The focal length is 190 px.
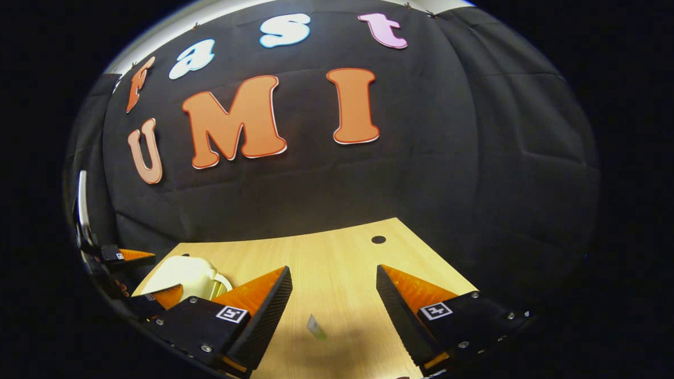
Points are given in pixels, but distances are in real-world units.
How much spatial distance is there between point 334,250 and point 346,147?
1.303 ft

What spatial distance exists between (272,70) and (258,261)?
73.3 cm

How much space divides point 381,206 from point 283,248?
1.394 feet

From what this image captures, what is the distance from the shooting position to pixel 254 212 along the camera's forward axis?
2.073 feet

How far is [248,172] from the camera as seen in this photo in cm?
56.1

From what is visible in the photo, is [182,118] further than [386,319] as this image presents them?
Yes

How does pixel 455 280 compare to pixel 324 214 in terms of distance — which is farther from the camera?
pixel 324 214

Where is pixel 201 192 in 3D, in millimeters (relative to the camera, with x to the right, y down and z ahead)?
(-518, 14, 553)

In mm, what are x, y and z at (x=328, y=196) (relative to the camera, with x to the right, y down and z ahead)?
(-30, 27, 656)

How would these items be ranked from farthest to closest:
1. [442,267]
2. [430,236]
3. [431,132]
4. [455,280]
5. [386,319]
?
[430,236] → [431,132] → [442,267] → [455,280] → [386,319]

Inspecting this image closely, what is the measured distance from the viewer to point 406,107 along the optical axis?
0.565m

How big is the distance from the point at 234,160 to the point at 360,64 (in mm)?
570

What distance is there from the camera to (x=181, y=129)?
435 mm

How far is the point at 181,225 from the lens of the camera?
0.590 metres

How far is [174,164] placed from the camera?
47.9 centimetres

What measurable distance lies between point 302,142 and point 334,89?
0.739ft

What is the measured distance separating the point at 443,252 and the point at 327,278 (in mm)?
603

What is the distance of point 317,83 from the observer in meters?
0.480

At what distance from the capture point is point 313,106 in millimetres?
511

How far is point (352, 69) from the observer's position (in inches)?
18.76

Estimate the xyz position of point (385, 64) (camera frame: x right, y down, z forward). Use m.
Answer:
(0.180, -0.502, 0.484)

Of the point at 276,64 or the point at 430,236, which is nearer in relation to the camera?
the point at 276,64

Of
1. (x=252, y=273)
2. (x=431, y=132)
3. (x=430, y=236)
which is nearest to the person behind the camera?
(x=252, y=273)
